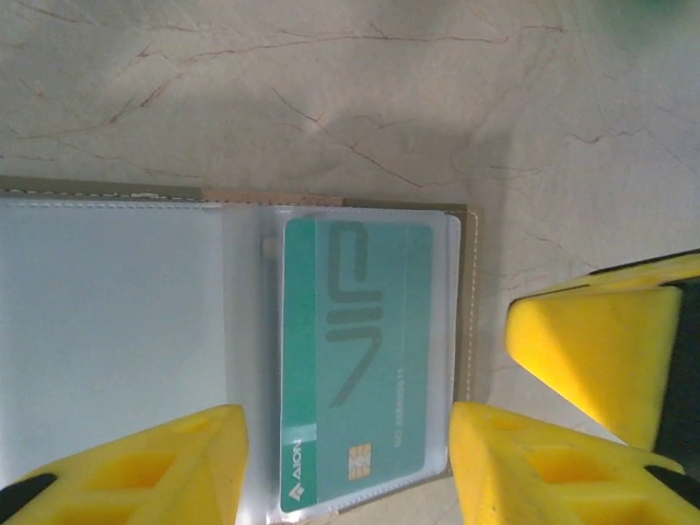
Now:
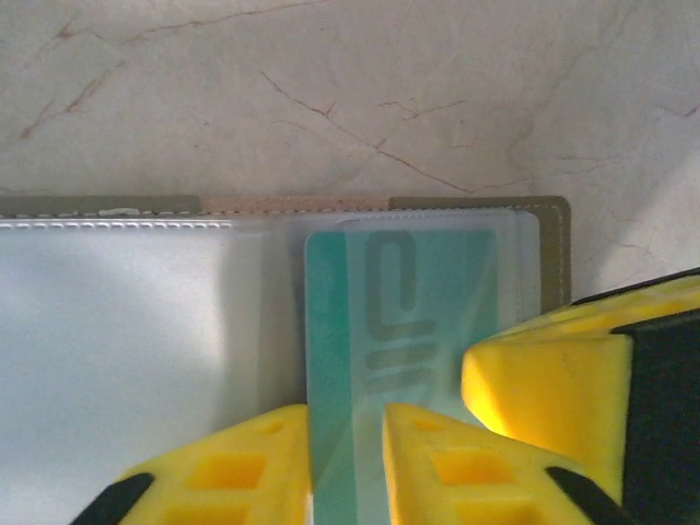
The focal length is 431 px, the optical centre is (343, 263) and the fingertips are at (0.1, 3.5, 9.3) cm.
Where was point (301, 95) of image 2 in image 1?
[299, 106]
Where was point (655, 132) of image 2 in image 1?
[566, 154]
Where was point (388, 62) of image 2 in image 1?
[363, 87]
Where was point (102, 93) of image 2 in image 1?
[165, 95]
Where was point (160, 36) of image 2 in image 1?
[205, 59]
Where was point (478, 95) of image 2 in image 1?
[428, 115]
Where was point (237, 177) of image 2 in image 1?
[251, 161]
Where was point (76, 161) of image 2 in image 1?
[144, 140]
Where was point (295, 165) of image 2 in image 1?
[293, 156]
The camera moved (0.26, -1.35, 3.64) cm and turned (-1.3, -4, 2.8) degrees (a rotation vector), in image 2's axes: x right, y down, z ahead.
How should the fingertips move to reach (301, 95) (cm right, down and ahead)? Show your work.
Same point in image 1: (299, 106)
Lens distortion: small
Without the rotation = (299, 106) rotated by (1.3, 4, -2.8) degrees = (321, 97)
Shift in x = 321 − 301 = 20 px
Pixels from centre = 321 − 343 = -22 px
Depth = (focal length × move right − pixels from centre × move ahead) / shift = (431 × 0.26 − (-22) × 3.64) / 20 = (112.06 − (-80.08)) / 20 = 192.14 / 20 = 9.6 cm
Right of the camera = (x − centre x) × depth / focal length = (301 − 343) × 9.6 / 431 = -0.9 cm
Down from the camera = (y − centre y) × depth / focal length = (95 − 263) × 9.6 / 431 = -3.7 cm
Offset = (right, down, depth) − fingertips = (-0.9, -3.7, 9.6) − (0.1, 3.5, 9.3) = (-1.0, -7.2, 0.3) cm
Between the fingers? no
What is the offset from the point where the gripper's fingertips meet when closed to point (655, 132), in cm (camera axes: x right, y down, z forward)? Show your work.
Same point in image 1: (566, 154)
Lens distortion: small
Without the rotation = (566, 154) rotated by (1.3, 4, -2.8) degrees = (601, 127)
Shift in x = 601 − 655 = -54 px
Pixels from centre = 601 − 343 = 258 px
Depth = (focal length × move right − pixels from centre × move ahead) / shift = (431 × 0.26 − 258 × 3.64) / (-54) = (112.06 − 939.12) / (-54) = -827.06 / (-54) = 15.3 cm
Right of the camera = (x − centre x) × depth / focal length = (655 − 343) × 15.3 / 431 = 11.1 cm
Down from the camera = (y − centre y) × depth / focal length = (132 − 263) × 15.3 / 431 = -4.7 cm
Offset = (right, down, depth) − fingertips = (11.1, -4.7, 15.3) − (0.1, 3.5, 9.3) = (11.0, -8.2, 6.0) cm
Between the fingers? no
